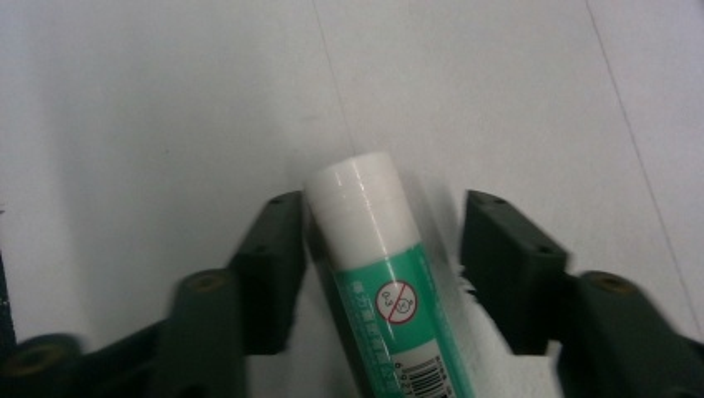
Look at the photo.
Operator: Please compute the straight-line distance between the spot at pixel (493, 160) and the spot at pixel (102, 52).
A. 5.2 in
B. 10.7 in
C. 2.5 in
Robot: A.
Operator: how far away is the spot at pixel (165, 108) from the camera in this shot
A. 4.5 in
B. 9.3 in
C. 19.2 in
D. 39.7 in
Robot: A.
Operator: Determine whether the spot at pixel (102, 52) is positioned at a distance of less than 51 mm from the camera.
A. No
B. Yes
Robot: A.
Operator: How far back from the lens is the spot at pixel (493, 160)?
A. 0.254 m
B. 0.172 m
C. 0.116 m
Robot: C.
